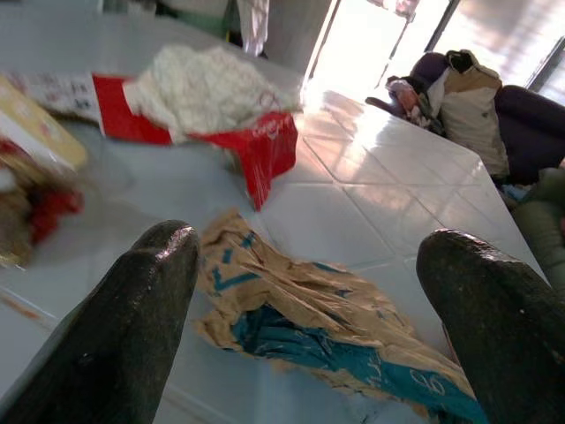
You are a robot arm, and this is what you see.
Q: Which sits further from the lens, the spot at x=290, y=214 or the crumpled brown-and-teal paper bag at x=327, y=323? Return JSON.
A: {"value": "spot at x=290, y=214"}
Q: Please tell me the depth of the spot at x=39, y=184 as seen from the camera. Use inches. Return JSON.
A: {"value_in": 6.3}
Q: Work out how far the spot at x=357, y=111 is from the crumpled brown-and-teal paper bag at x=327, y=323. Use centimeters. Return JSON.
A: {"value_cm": 58.1}
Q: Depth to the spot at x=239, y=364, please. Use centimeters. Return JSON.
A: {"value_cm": 16.3}
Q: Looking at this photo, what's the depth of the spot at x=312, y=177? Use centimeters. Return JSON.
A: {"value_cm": 35.7}
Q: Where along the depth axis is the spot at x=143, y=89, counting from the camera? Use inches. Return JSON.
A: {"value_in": 12.3}
